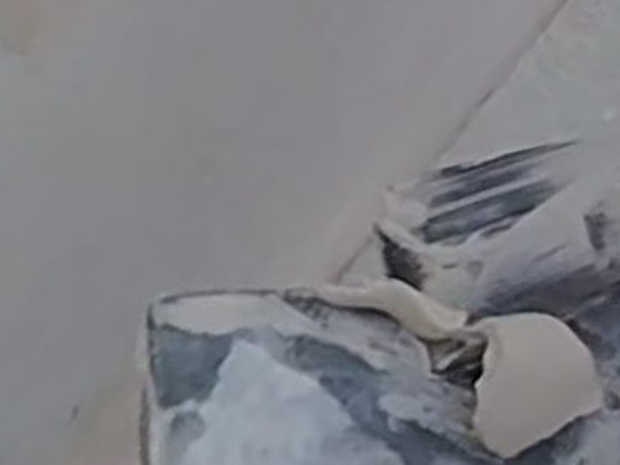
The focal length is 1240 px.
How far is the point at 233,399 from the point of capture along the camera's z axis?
0.862ft

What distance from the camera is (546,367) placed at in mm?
263

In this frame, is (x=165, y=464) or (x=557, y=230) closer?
(x=165, y=464)

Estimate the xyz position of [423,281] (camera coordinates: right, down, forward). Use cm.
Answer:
(2.6, 1.1, 28.0)

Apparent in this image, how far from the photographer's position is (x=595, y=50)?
781mm

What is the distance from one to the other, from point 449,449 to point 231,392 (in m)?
0.048

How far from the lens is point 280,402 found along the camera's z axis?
0.264 metres

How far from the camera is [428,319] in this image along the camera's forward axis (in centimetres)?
27.2

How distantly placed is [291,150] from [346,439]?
0.253 meters

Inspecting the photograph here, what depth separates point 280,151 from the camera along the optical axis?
0.498 m

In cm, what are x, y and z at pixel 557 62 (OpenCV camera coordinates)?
(15.6, -10.7, 77.2)

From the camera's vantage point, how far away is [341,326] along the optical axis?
0.275 meters

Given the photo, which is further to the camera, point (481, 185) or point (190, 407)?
point (481, 185)

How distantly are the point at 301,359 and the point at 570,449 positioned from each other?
0.063 meters

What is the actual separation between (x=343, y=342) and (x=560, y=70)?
0.535 meters

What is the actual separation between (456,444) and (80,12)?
6.20 inches

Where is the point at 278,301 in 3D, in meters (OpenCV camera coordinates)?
(-0.007, 0.015, 0.275)

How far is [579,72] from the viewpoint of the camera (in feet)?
2.530

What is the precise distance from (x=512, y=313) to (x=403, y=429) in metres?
0.036

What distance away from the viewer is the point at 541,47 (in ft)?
2.540

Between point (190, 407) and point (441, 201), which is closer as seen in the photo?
point (190, 407)
